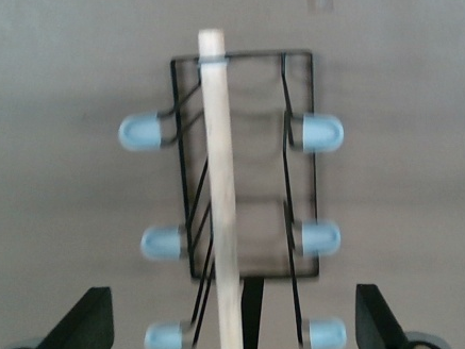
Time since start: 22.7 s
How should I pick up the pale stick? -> Grip it gently around its sides and lift it clear without catching the black wires.
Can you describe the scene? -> A black wire rack with light blue tips on its prongs stands against a plain grey-brown surface. A long pale stick runs lengthwise over it, and dark gripper fingers show at the bottom corners.
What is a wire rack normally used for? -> It is normally used to hold, organise or dry items.
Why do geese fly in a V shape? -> Flying in a V helps geese save energy by using the rising air from the bird ahead.
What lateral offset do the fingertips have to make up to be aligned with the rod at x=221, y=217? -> Left 1.1 cm.
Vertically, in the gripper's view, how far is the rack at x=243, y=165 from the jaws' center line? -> Up 1.4 cm.
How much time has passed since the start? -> 22.7 seconds
